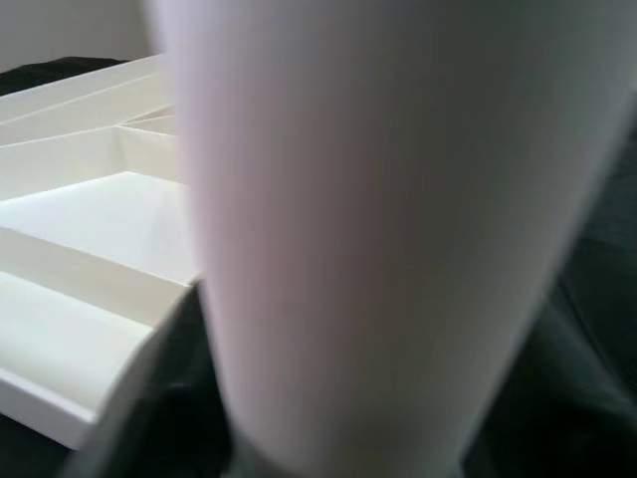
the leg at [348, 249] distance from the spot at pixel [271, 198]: 0.013 m.
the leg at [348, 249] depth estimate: 0.056 m.
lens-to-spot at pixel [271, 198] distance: 0.057 m.
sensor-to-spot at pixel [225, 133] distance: 0.057 m.
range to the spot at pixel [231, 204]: 0.061 m.
